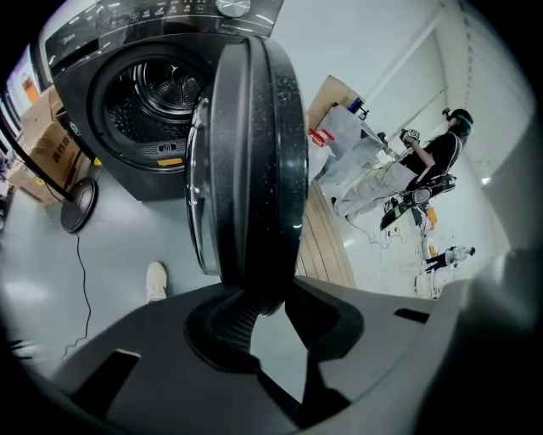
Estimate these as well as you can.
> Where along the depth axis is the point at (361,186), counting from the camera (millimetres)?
Around 1132 millimetres
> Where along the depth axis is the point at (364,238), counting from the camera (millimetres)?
Around 1490 millimetres
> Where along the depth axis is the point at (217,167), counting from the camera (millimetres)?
Around 64 millimetres
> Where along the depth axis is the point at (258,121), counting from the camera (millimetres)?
Around 56 millimetres
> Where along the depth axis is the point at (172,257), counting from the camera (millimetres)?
Around 537 millimetres
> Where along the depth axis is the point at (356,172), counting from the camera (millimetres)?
Around 1401 millimetres
